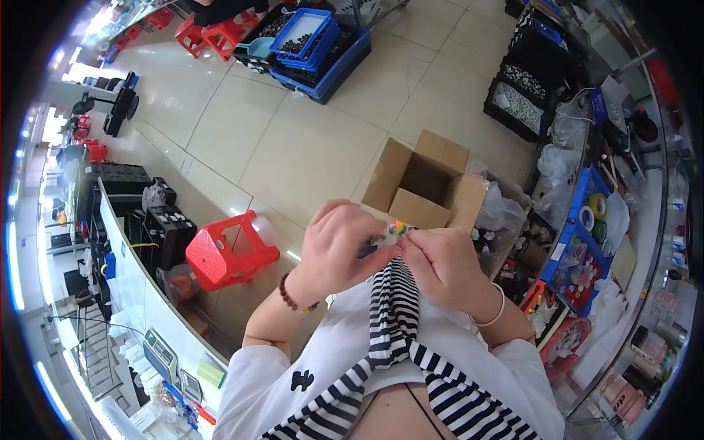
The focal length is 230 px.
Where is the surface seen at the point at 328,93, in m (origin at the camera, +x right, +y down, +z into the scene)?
(-0.205, -0.880, 1.237)

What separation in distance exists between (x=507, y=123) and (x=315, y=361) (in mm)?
1739

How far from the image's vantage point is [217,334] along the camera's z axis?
1462 millimetres

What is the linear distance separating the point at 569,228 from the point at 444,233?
2.799 ft

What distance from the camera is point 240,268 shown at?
3.660ft

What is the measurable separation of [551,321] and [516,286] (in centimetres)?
35.4

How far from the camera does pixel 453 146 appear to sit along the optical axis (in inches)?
37.28

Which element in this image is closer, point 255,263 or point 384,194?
point 384,194

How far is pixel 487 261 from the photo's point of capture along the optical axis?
1.126 meters

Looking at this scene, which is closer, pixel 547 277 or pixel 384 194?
pixel 547 277

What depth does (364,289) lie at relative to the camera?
335 millimetres

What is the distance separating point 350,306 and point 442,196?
37.54 inches

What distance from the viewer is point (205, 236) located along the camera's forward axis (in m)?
0.988

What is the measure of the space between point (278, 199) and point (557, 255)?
62.48 inches

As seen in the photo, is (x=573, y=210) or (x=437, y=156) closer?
(x=573, y=210)

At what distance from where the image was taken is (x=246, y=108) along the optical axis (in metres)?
1.357

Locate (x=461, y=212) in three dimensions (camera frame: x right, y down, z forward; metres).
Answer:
(0.449, -0.081, 0.931)

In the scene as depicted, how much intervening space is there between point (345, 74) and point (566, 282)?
5.534 feet

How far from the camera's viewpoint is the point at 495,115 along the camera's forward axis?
1.212 m

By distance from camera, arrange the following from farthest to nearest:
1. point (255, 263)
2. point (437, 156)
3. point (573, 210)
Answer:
point (255, 263) > point (437, 156) > point (573, 210)

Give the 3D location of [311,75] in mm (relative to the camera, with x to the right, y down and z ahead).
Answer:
(-300, -967, 1137)

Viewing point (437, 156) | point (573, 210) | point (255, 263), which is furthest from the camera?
point (255, 263)

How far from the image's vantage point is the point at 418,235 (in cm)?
21.1
